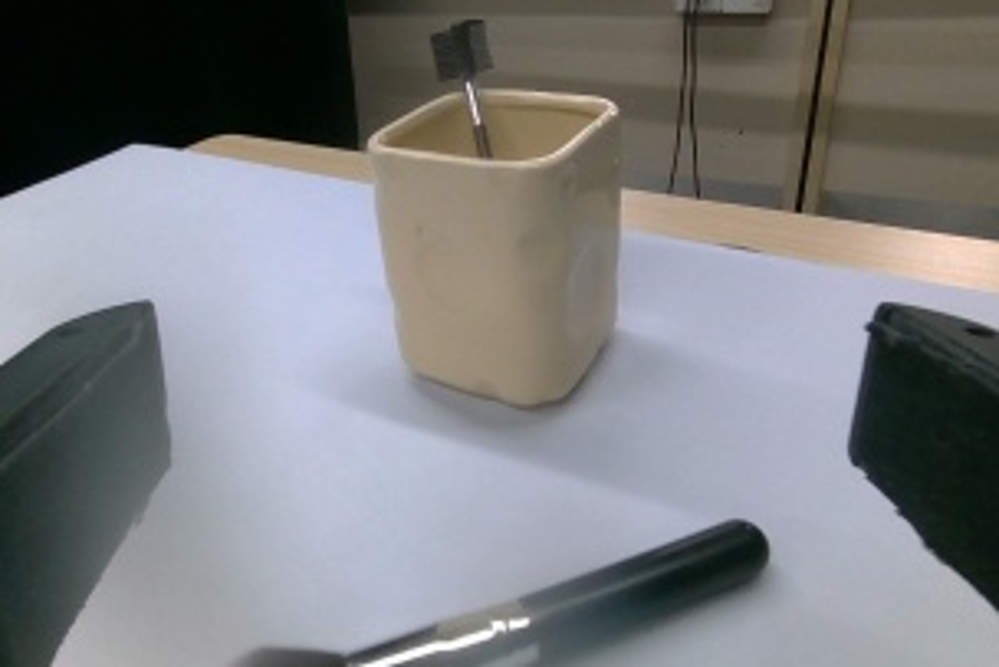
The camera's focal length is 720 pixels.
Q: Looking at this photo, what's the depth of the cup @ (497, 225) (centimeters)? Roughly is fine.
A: 25 cm.
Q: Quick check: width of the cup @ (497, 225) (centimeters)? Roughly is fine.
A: 9 cm.
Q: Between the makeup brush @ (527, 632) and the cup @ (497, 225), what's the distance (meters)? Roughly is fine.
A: 0.13 m.
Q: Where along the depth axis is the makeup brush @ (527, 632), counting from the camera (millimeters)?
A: 194 mm.
